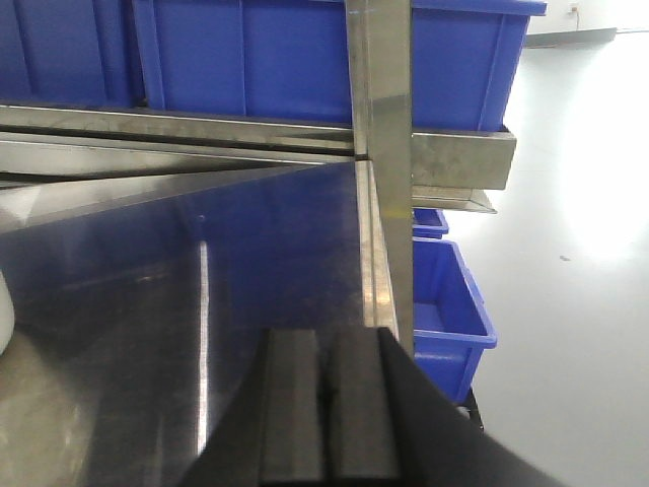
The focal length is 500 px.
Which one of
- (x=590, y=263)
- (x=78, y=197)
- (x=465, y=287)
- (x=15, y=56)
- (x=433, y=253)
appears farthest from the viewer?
(x=590, y=263)

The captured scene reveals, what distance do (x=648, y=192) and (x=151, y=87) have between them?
188.0 cm

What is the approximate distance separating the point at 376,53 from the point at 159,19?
9.80 inches

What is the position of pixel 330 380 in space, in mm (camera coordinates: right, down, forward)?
(1, 30, 96)

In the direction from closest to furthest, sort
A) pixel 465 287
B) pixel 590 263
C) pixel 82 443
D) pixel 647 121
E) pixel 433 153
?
pixel 82 443 → pixel 433 153 → pixel 465 287 → pixel 590 263 → pixel 647 121

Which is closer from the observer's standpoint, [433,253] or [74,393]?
[74,393]

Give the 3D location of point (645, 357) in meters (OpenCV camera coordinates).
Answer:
(0.754, 0.309, 1.186)

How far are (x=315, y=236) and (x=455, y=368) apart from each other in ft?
2.032

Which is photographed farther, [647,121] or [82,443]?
[647,121]

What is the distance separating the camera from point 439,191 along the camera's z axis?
24.83 inches

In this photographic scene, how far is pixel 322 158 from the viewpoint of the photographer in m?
0.555

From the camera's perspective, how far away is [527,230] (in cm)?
172.2

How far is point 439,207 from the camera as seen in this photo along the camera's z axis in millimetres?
638

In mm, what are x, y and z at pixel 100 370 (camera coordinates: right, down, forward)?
(-124, 81, 282)

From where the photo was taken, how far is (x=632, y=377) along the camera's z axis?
114.0 centimetres

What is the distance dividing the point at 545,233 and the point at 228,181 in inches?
57.43

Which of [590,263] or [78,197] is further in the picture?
[590,263]

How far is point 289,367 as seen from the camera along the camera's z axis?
97mm

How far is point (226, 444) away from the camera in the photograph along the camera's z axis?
78mm

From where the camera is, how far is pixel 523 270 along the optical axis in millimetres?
1535

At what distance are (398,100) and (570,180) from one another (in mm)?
1745

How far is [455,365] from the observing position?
0.894m

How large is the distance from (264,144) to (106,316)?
0.302 m
